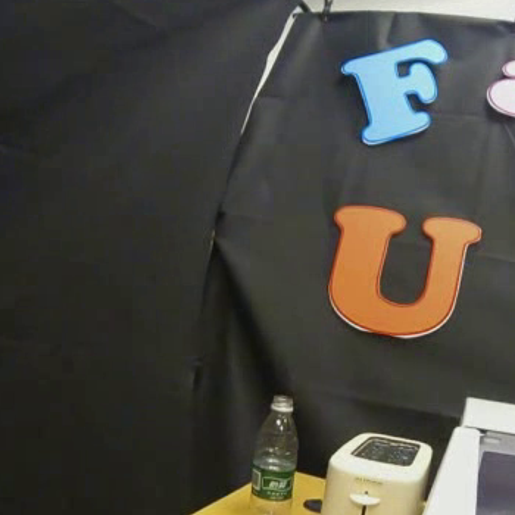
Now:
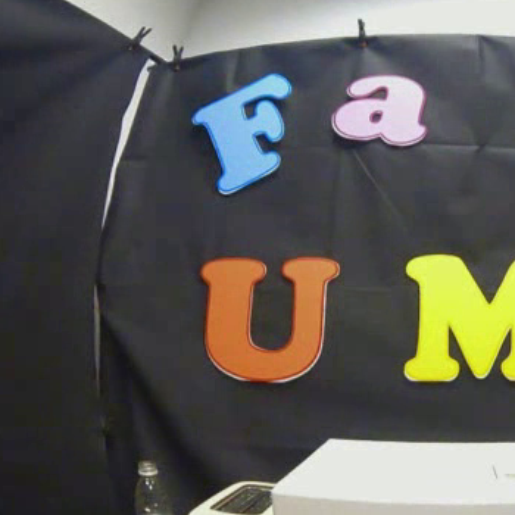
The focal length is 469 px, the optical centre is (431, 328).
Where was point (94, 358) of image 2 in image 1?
[199, 286]
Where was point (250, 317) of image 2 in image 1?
[382, 268]
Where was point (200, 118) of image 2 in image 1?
[350, 68]
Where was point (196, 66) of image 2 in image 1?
[344, 21]
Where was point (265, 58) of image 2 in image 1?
[421, 24]
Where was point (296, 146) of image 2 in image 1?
[447, 111]
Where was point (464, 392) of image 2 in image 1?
out of view
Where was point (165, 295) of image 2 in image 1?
[290, 232]
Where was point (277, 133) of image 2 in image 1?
[429, 95]
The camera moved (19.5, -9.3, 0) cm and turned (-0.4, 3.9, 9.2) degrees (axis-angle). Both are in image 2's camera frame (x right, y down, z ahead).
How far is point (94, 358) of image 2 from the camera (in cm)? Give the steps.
In image 1: (199, 286)
Lens distortion: too large to triangulate
Depth ≈ 82.5 cm
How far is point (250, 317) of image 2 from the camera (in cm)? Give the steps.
In image 1: (382, 268)
Lens distortion: too large to triangulate
Depth ≈ 93.1 cm
